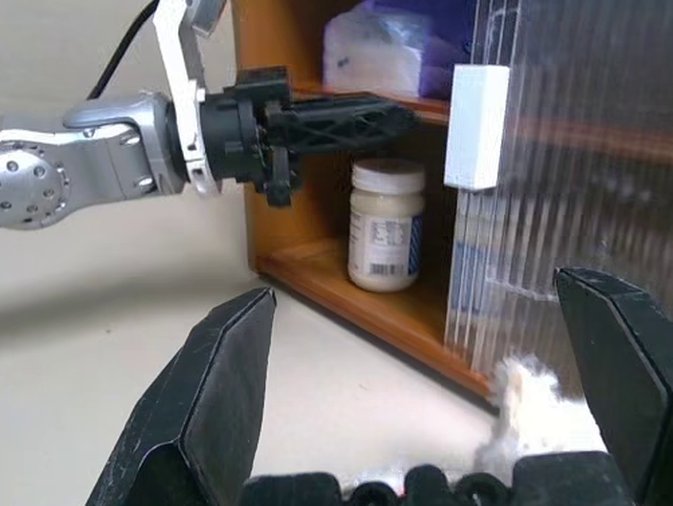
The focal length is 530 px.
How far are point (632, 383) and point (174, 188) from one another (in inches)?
10.35

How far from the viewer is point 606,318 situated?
8.4 cm

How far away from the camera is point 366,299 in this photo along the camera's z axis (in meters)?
0.379

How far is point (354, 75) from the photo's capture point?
36.7 cm

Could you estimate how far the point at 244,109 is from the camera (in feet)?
0.909

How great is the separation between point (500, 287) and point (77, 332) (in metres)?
0.272

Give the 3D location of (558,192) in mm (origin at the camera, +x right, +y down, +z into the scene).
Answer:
(107, -29, 249)

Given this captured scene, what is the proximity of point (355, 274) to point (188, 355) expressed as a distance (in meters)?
0.319

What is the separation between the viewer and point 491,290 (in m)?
0.286

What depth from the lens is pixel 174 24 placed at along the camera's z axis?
0.852 ft

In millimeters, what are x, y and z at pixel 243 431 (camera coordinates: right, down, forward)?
(-15, 29, 85)

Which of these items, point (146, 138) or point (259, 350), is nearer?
point (259, 350)

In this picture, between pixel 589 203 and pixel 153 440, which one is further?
pixel 589 203

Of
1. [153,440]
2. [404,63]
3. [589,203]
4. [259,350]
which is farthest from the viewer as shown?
[404,63]

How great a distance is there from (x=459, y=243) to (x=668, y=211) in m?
0.107

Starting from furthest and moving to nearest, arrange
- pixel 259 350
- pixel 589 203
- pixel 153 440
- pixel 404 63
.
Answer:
pixel 404 63
pixel 589 203
pixel 259 350
pixel 153 440

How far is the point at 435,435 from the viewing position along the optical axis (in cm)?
28.0

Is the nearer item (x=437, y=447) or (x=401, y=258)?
(x=437, y=447)

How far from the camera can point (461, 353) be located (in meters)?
0.309

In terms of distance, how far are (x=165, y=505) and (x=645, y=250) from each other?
0.227m

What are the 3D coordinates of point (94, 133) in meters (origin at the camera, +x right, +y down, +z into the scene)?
(-0.122, -0.060, 0.266)

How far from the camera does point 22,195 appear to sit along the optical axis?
263mm
